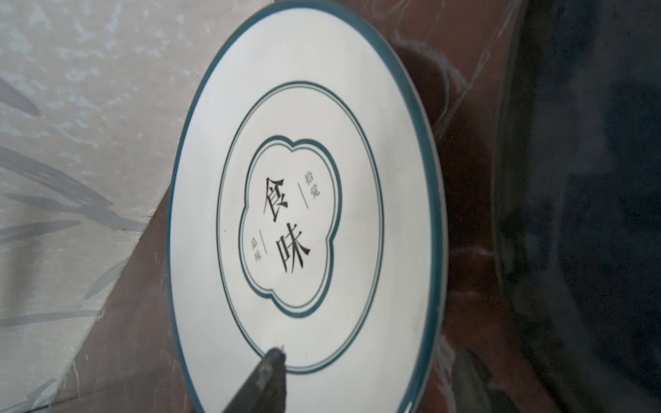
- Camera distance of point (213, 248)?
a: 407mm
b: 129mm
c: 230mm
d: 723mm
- c
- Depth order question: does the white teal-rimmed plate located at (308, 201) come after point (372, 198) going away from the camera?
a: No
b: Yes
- b
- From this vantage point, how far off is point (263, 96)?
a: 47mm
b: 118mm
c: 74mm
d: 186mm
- d
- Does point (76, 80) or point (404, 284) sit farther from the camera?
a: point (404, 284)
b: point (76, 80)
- b
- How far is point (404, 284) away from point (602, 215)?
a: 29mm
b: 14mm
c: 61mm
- c
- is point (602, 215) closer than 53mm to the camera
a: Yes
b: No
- b
